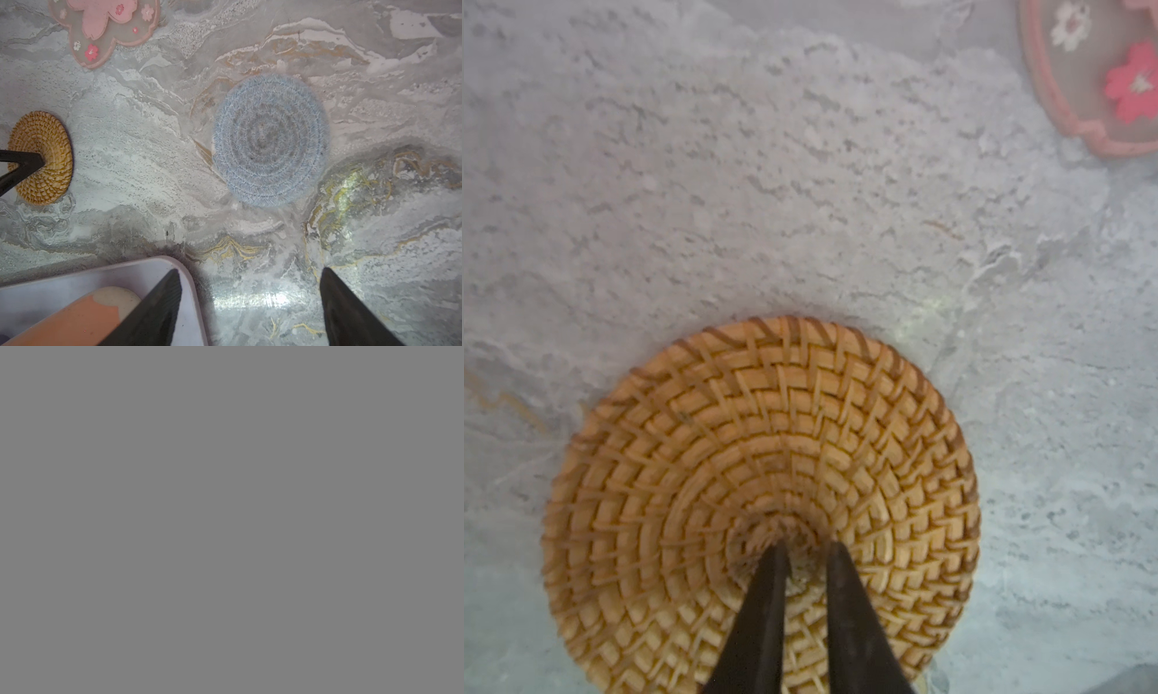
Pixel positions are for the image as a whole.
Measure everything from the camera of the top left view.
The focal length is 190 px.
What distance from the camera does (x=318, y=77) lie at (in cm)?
15.7

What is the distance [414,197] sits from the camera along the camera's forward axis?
138 millimetres

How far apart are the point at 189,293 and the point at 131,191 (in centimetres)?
11.7

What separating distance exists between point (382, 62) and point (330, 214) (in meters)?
0.120

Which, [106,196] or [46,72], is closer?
[106,196]

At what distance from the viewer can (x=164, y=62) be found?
20.4cm

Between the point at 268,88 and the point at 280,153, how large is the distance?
55 millimetres

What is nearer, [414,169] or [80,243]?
[414,169]

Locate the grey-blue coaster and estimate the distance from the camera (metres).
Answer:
(271, 140), 0.170 metres

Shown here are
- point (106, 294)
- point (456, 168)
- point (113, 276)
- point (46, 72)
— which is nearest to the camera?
point (456, 168)

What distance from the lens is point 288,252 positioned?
0.171 m

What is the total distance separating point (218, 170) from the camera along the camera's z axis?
0.189 meters

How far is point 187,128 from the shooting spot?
7.78 inches

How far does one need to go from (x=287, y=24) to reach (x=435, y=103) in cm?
13.0

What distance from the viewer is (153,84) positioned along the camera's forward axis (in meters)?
0.209

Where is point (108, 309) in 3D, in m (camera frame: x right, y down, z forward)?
(-0.111, 0.116, 0.190)

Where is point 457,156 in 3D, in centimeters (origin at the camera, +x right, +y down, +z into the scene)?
(16.6, -1.1, 12.8)

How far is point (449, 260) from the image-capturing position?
0.434ft
